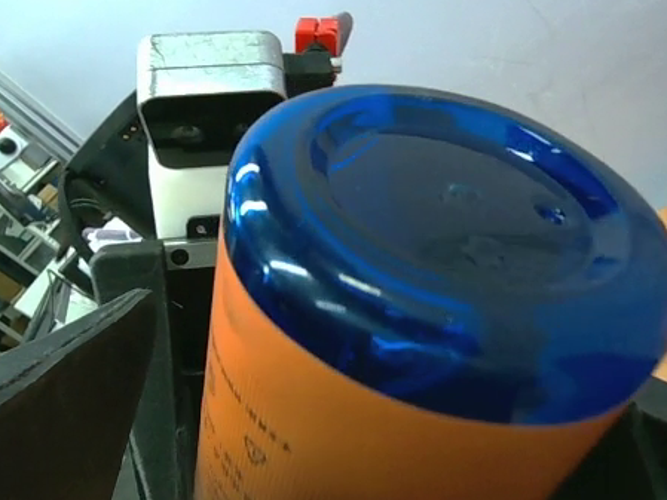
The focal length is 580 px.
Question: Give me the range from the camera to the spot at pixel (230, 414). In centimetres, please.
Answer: 7.9

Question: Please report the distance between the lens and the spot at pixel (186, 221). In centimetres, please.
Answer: 19.5

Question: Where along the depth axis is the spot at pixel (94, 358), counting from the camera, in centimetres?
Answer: 11.5

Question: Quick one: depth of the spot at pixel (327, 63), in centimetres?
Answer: 17.6

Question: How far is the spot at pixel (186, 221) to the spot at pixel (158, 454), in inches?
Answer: 2.9

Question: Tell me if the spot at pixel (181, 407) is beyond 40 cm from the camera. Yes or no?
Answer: no

